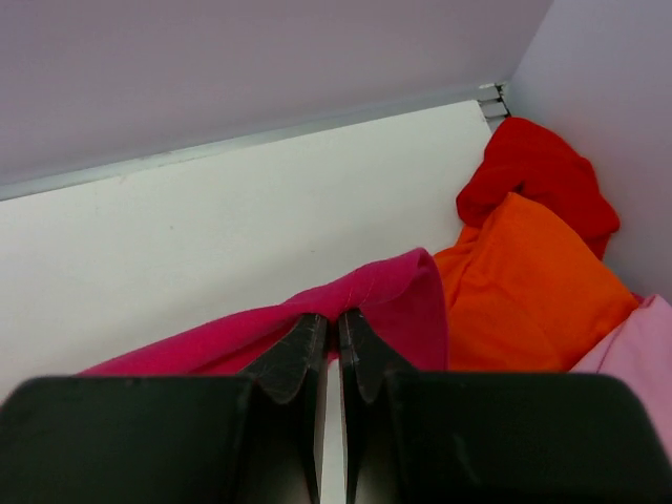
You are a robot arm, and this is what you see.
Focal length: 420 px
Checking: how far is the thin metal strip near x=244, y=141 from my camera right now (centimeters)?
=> about 55.8 cm
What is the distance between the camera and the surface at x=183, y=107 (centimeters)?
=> about 49.1 cm
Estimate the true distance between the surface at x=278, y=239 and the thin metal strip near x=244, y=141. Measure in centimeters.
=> about 15.5 cm
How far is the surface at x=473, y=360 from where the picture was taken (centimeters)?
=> about 38.5 cm
